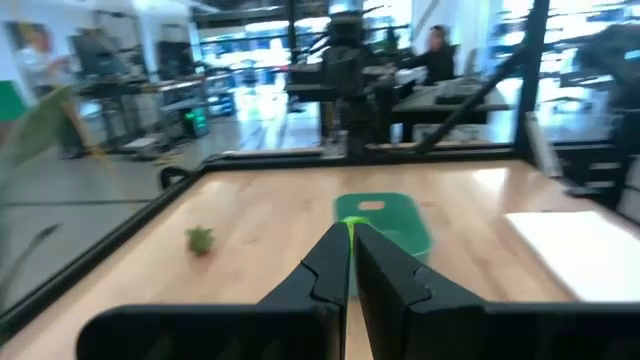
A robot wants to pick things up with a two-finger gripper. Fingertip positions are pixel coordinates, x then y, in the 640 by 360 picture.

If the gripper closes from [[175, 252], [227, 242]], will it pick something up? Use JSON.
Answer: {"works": true}

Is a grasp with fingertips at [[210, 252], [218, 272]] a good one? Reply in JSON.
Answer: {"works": false, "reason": "misses"}

